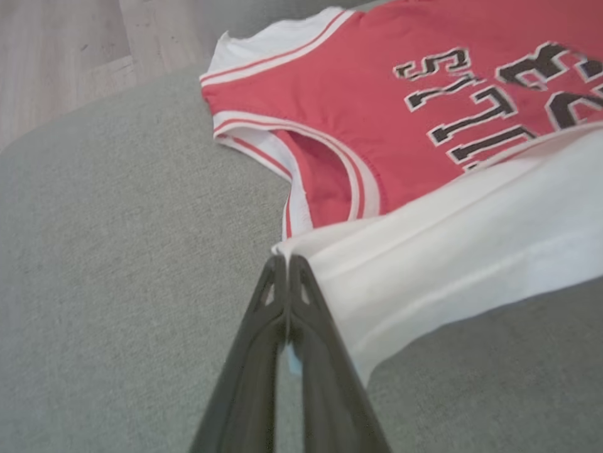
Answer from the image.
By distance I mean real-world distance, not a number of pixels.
Query: What's the length of the vector from pixel 157,404 to pixel 396,387?
Result: 12.5 cm
Query: i need the depth for pixel 75,241
Result: 20.7 cm
Query: Which is nearer to the camera, would you say: pixel 157,404 or pixel 94,226?
Result: pixel 157,404
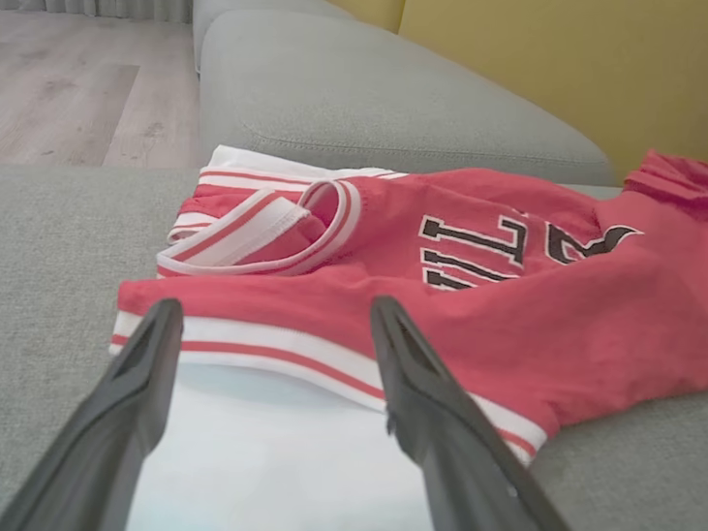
Query: What's the length of the vector from pixel 460,505 to pixel 253,493?
Result: 9.0 cm
Query: i need the depth for pixel 463,129
Result: 65.1 cm
Query: Which is nearer to the camera, would you say: pixel 460,505 or pixel 253,493?
Result: pixel 460,505
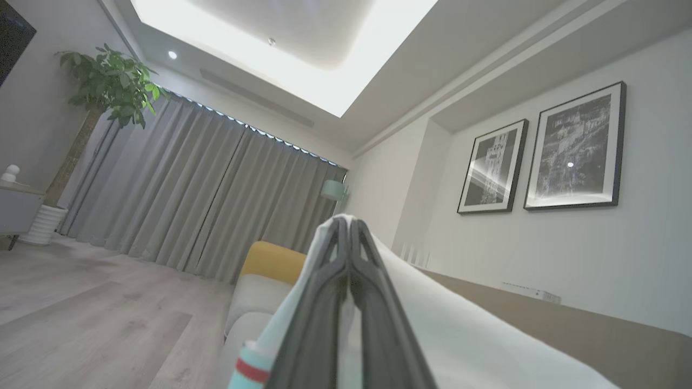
Query: What's the length of the vector from pixel 420,127 to pixel 327,183?
Result: 143.2 cm
Query: i need the depth for pixel 307,87
Result: 310.2 cm
Query: Which is nearer to the camera, would you say: pixel 420,127 or pixel 327,183?
Result: pixel 420,127
